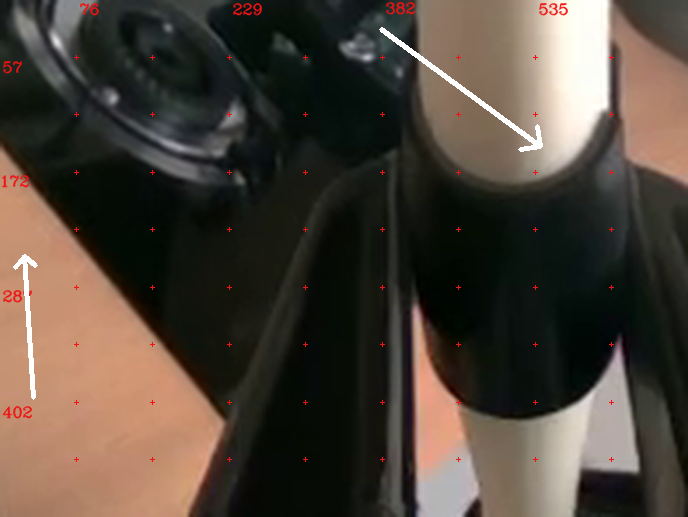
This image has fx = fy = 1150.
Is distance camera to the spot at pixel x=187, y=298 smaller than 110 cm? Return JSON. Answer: {"answer": true}
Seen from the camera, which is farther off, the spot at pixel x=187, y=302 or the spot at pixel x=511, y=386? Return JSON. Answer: {"answer": "spot at pixel x=187, y=302"}
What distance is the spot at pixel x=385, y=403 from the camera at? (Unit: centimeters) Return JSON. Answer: {"answer_cm": 8.5}
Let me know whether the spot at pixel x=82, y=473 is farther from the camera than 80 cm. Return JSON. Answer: {"answer": false}
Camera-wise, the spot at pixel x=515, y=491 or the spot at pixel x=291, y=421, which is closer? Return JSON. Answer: {"answer": "spot at pixel x=291, y=421"}
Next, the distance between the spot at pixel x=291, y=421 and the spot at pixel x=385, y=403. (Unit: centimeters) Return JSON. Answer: {"answer_cm": 0.7}
